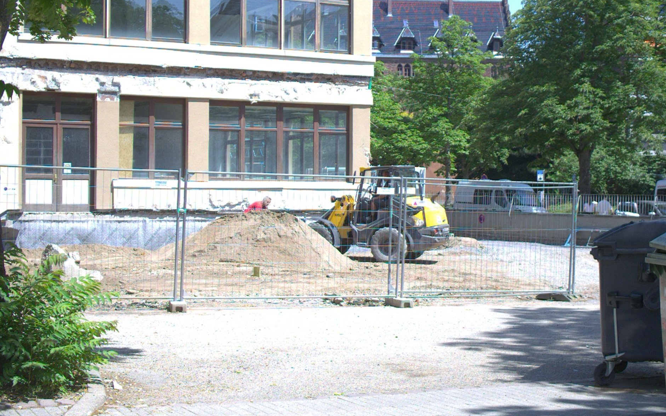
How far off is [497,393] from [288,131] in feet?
97.0

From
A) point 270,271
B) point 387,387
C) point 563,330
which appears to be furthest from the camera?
point 270,271

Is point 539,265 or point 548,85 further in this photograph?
point 548,85

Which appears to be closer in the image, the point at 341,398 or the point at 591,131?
the point at 341,398

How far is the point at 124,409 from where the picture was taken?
8926 mm

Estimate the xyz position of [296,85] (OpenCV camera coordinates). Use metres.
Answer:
(-1.17, -3.96, 39.23)

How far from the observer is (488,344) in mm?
13823

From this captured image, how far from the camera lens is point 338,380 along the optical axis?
1087 centimetres

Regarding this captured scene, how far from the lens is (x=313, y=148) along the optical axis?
44610 millimetres

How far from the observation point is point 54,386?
875 centimetres

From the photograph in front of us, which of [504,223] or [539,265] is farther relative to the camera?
[504,223]

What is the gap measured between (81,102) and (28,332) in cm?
3391

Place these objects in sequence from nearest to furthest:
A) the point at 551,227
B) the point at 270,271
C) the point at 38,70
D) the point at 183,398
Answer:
the point at 183,398 < the point at 270,271 < the point at 38,70 < the point at 551,227

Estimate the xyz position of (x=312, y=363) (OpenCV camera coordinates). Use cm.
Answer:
(-21, 153, 1196)

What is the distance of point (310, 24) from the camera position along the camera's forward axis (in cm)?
4487

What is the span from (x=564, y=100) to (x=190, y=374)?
127ft

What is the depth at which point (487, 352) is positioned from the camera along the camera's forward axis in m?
13.0

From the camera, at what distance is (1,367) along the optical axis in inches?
351

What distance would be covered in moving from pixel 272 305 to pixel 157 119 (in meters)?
24.5

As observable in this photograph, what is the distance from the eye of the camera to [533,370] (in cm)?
1165

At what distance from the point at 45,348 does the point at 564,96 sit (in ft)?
137

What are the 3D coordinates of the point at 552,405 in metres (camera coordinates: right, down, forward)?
(1.75, 1.56, 9.68)

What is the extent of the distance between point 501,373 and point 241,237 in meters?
17.4
